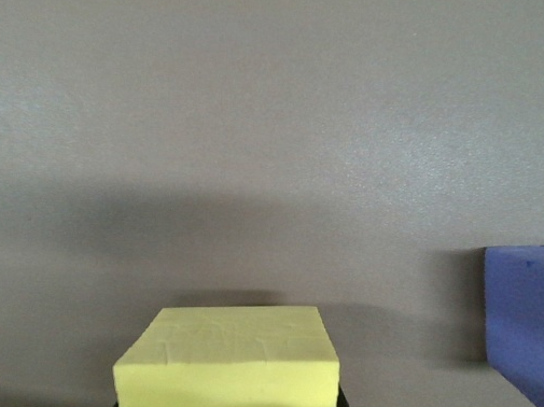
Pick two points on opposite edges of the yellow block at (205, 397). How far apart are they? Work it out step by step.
Real span ~ 6.2 cm
Edges: (117, 397), (336, 397)
Span in the image = 336 - 117 = 219 px
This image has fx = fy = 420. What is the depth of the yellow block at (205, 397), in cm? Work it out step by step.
Distance = focal length * real span / span in the image = 420 * 6.2 / 219 = 11.9 cm
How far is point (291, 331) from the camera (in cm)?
14.3
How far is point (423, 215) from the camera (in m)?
0.201
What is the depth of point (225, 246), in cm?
20.9
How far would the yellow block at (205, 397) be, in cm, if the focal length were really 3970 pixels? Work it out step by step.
Distance = focal length * real span / span in the image = 3970 * 6.2 / 219 = 112.4 cm
